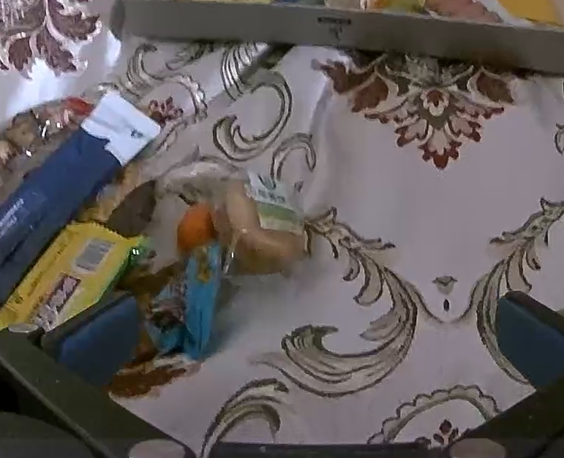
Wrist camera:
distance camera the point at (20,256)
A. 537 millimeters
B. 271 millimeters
B
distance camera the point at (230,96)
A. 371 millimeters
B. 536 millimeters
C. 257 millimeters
A
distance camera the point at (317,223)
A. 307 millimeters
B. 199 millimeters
A
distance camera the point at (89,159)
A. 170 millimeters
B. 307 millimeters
B
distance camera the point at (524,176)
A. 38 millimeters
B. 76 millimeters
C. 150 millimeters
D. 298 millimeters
D
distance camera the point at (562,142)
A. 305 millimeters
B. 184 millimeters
A
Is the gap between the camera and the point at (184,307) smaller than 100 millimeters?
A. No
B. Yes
A
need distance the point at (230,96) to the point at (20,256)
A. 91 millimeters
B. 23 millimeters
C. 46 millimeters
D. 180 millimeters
D
